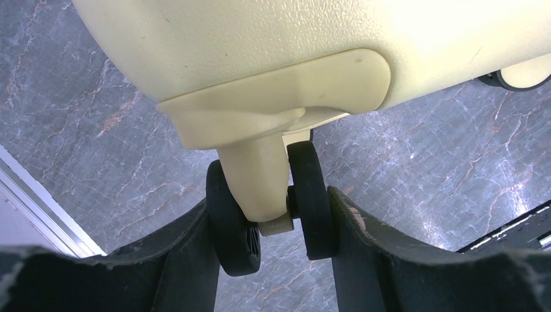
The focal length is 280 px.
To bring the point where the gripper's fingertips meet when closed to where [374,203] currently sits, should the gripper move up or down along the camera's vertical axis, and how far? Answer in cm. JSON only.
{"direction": "down", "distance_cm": 3.9}

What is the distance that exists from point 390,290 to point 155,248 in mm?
59

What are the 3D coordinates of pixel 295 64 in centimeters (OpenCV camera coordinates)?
(0.4, -2.5, 7.7)

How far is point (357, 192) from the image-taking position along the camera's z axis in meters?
0.339

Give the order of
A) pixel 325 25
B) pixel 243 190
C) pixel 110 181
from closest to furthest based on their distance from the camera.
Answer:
pixel 325 25 → pixel 243 190 → pixel 110 181

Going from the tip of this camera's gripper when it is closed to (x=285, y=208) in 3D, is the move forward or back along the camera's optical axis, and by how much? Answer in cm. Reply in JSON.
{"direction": "back", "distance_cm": 3.6}

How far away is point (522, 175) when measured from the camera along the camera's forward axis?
14.03 inches

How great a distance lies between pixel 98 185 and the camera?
1.003ft

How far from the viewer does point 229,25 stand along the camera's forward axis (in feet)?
0.225

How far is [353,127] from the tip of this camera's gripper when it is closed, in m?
0.194

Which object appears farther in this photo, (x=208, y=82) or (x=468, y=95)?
(x=468, y=95)

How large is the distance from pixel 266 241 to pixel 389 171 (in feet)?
0.562

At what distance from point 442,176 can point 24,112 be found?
1.532 feet

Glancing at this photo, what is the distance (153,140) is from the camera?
0.977 ft

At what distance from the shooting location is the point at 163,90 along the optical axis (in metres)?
0.078

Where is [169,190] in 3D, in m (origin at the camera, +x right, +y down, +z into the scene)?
(-0.124, 0.038, 0.316)

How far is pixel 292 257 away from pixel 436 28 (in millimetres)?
324

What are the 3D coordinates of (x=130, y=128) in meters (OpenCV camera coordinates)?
(-0.156, -0.030, 0.292)

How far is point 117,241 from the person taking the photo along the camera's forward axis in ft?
1.071

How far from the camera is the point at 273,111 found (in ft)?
0.280

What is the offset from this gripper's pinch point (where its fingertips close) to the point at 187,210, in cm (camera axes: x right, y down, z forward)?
(-10.5, 4.3, 17.5)

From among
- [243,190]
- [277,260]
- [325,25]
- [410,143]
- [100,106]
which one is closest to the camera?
[325,25]

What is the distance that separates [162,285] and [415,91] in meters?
0.091

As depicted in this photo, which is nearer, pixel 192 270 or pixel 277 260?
pixel 192 270

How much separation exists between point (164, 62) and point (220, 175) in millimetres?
51

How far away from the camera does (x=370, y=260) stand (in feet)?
0.247

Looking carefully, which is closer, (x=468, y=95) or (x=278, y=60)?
(x=278, y=60)
